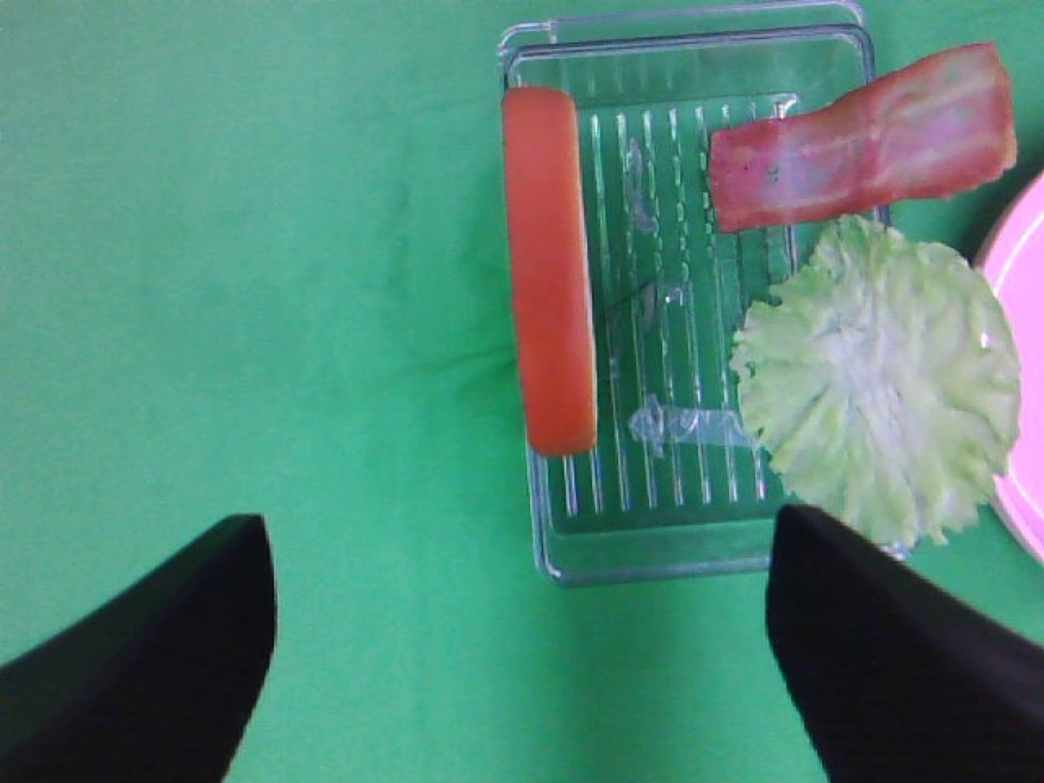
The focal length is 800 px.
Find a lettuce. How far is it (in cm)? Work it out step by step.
Location: (883, 384)
Edges: (750, 305), (1011, 451)
Size in the image = √((1011 - 750)² + (451 - 305)²) = 299 px
True size ≈ 11.2 cm
Depth = focal length · true size / size in the image = 800 · 11.2 / 299 = 30.0 cm
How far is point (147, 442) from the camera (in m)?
0.322
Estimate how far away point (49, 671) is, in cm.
7.7
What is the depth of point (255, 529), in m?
0.112
